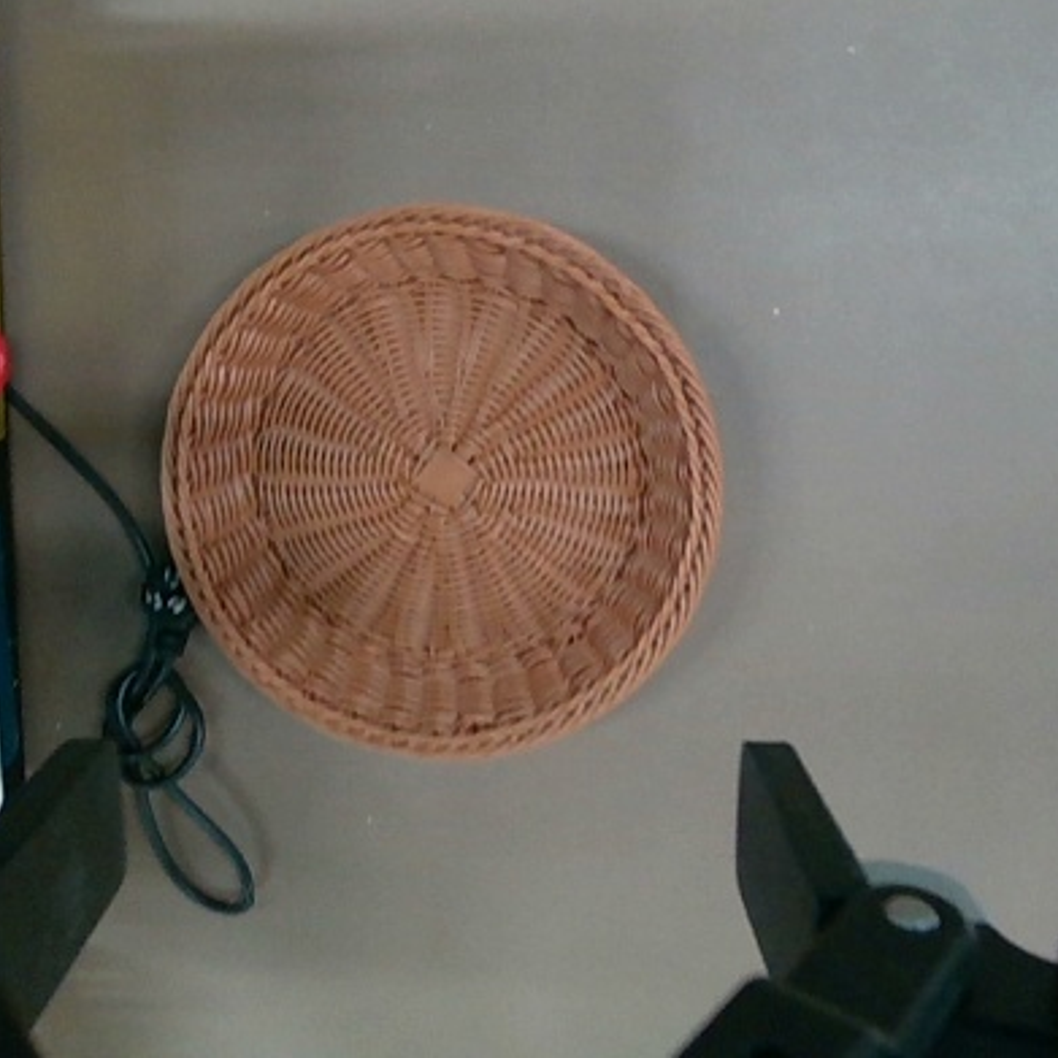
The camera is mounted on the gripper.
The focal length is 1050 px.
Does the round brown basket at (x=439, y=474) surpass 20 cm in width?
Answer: yes
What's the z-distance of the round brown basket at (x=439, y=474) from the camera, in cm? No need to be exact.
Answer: 58 cm
